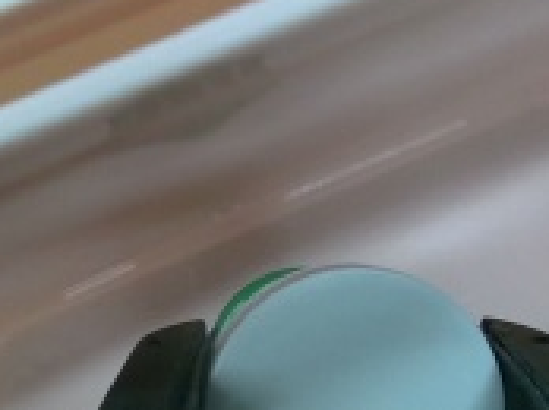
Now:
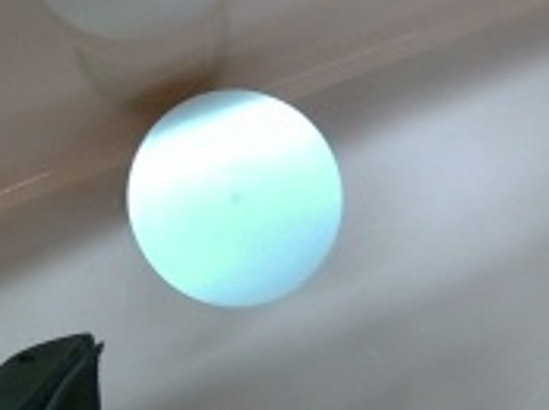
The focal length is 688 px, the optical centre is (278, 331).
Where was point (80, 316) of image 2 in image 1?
out of view
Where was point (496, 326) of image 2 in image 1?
out of view
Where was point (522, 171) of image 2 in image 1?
out of view
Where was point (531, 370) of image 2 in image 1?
out of view
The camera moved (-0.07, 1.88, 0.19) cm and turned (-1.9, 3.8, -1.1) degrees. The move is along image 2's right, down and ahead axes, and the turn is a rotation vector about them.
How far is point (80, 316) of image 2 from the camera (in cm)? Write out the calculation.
Same point in image 1: out of view, so can't triangulate
Estimated depth: about 17.9 cm
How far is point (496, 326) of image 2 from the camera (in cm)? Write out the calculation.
Same point in image 1: out of view, so can't triangulate
Estimated depth: about 19.5 cm
